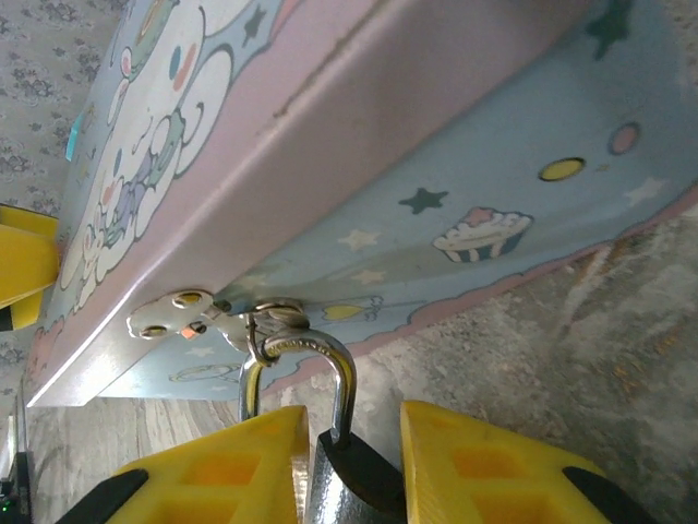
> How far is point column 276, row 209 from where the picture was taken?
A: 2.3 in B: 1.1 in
A
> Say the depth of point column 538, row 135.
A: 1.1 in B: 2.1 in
B
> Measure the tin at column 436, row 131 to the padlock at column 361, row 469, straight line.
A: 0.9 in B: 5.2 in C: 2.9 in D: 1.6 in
C
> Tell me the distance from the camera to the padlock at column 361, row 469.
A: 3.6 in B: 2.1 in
A
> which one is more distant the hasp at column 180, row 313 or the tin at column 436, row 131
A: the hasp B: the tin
A
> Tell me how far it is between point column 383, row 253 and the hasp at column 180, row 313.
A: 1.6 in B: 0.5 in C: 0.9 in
A
